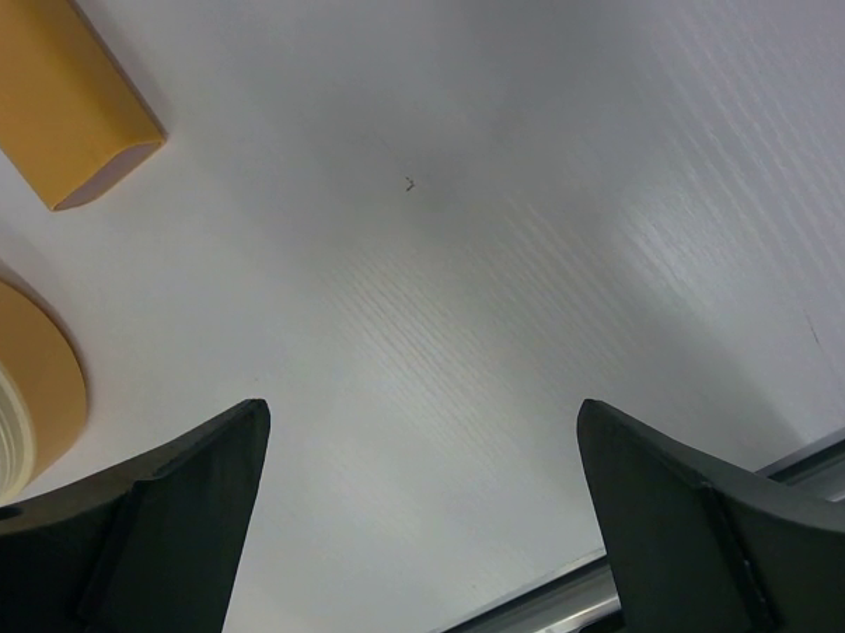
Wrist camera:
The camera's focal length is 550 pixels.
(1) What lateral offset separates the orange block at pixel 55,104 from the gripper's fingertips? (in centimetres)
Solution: 13.0 cm to the left.
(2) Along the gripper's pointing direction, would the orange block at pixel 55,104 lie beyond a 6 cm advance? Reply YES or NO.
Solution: YES.
